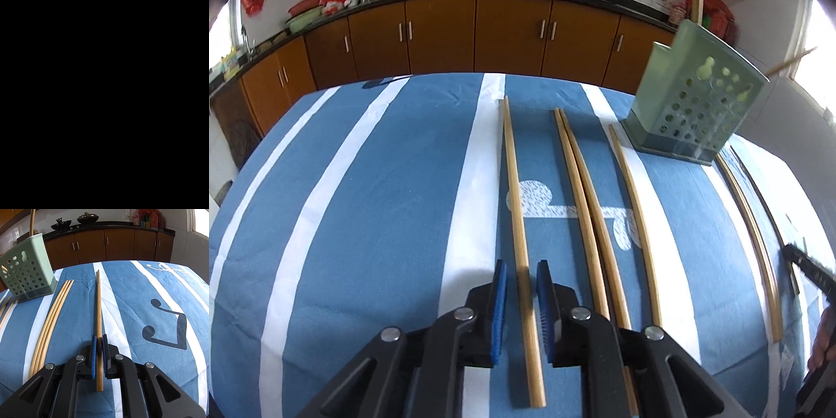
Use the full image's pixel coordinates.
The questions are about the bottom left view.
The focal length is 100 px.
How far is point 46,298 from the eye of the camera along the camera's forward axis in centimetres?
19.3

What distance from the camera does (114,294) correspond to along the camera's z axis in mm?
185

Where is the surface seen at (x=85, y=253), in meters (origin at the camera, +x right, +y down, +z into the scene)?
(-0.231, -0.767, 1.092)

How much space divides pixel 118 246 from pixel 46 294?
1.249 meters

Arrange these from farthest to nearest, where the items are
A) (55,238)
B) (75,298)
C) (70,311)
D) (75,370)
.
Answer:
(55,238) → (75,298) → (70,311) → (75,370)

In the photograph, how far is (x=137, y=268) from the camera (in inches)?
10.28

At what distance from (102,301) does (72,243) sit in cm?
120.0

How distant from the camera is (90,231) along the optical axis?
0.866m

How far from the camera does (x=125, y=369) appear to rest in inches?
2.52

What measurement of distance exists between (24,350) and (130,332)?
0.556 feet

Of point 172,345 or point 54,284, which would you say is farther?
point 54,284

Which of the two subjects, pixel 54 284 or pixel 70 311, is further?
pixel 54 284

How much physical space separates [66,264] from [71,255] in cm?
14.9

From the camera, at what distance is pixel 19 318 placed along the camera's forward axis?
0.159 metres

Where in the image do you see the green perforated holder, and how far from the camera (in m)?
[27, 273], 0.146 m

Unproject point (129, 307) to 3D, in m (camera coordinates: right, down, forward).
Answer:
(0.042, -0.010, 0.162)

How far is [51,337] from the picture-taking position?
130mm

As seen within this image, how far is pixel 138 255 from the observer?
1198 mm
